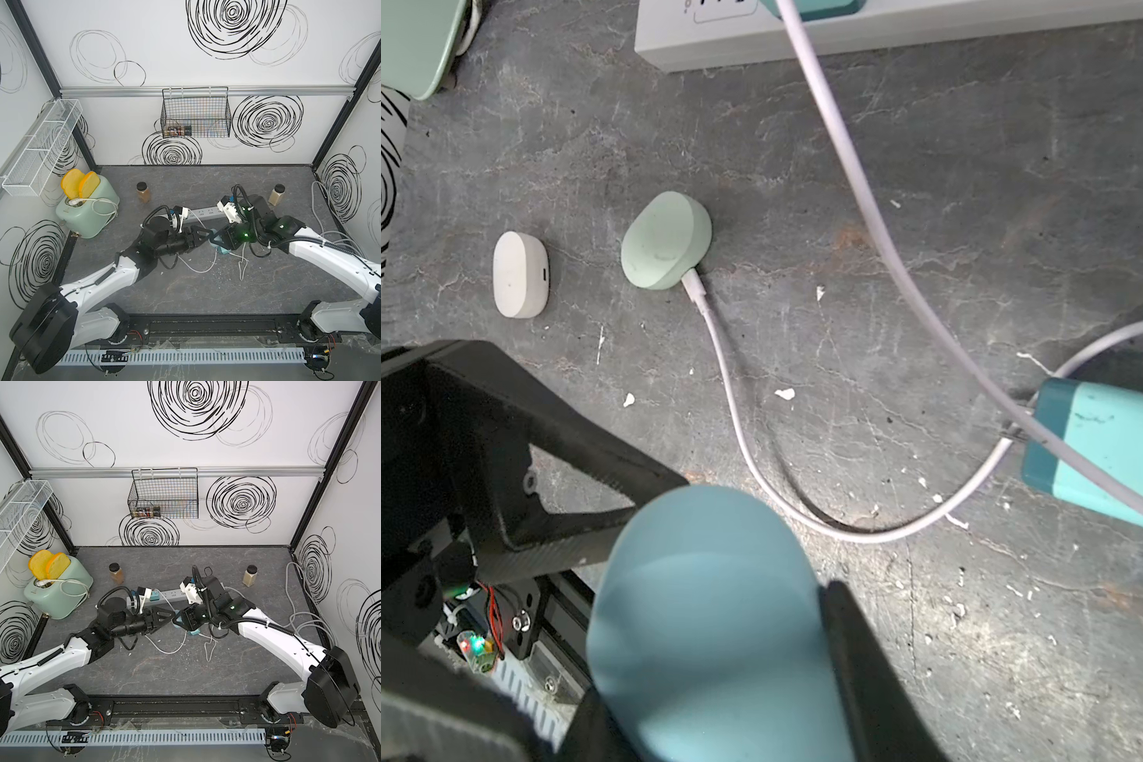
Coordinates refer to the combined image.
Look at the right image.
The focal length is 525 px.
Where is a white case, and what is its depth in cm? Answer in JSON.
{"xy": [521, 274], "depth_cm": 40.1}
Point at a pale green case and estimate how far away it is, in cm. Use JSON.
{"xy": [666, 239], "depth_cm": 32.7}
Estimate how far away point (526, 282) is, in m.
0.398
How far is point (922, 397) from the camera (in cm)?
25.7
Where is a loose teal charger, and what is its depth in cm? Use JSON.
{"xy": [1110, 453], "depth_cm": 19.2}
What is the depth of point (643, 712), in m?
0.077
